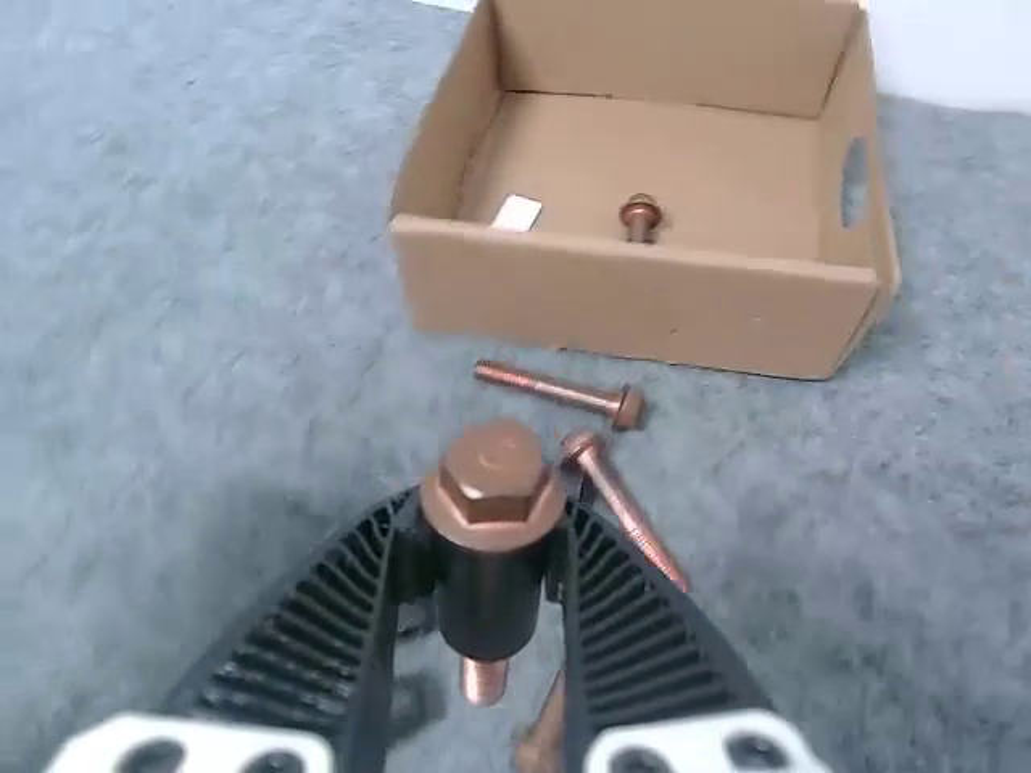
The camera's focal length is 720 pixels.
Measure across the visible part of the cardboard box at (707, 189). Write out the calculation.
Real size ≈ 19.8 cm
Opposite edges: (395, 189), (883, 189)
Apparent size = 883 - 395 = 488 px
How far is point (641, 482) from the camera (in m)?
0.293
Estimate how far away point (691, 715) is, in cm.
8.2
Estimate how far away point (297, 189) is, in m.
0.392
